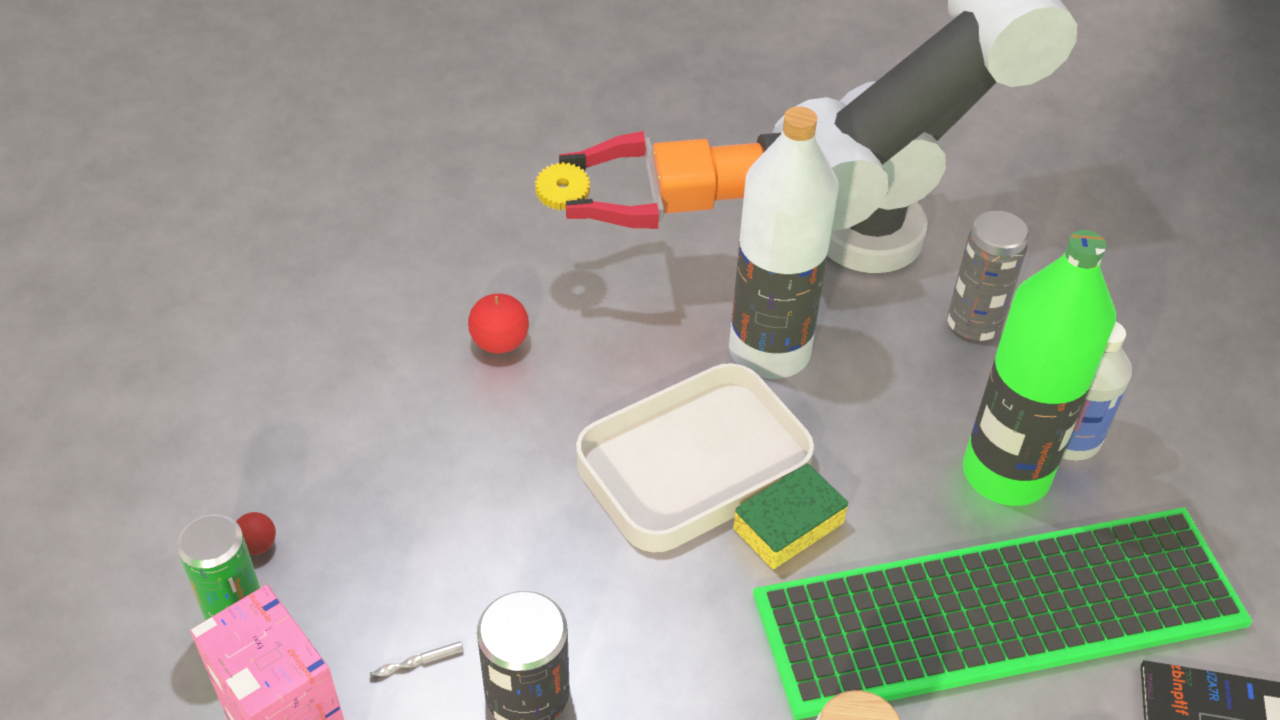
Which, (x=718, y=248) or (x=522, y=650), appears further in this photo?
(x=718, y=248)

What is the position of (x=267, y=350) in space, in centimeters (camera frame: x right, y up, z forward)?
(-39.4, 1.0, 148.5)

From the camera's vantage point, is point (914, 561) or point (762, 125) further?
point (762, 125)

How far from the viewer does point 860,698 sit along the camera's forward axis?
3.585 ft

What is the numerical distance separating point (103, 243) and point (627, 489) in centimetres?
68.3

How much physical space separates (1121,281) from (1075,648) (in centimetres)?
50.2

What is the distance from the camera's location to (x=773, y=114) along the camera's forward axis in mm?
1766

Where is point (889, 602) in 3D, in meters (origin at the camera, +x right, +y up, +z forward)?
(0.226, -0.220, 1.274)

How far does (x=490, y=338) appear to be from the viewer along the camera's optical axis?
4.759 feet

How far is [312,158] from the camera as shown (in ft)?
5.551

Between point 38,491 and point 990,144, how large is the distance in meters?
1.152

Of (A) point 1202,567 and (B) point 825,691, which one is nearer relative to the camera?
(B) point 825,691

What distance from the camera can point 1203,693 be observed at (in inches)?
48.29

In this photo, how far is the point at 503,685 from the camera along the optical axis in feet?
3.760

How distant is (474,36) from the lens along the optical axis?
1863 millimetres

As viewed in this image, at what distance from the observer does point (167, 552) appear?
131.4 cm

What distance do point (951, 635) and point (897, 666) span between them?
0.061m

